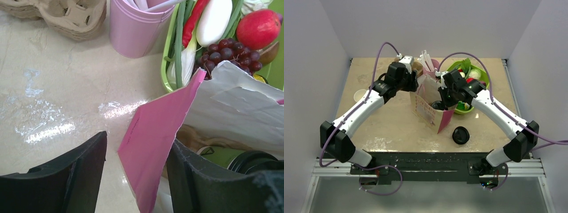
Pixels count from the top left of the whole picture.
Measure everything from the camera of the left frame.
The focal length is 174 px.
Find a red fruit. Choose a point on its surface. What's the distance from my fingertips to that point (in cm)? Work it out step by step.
Where the fingertips would meet: at (135, 136), depth ≈ 14.8 cm
Red fruit: at (259, 28), depth ≈ 33.9 cm
Ahead = object depth − fingertip depth = 33.9 − 14.8 = 19.1 cm
Right of the fingertips ≈ 23.6 cm
Down from the fingertips ≈ -18.1 cm
Distance = √(ahead² + right² + down²) = √(19.1² + 23.6² + (-18.1)²) = 35.3 cm
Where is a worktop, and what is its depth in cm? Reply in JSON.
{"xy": [58, 97], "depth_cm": 34.7}
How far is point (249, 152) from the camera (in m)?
0.223
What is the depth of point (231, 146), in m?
0.283
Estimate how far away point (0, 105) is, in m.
0.325
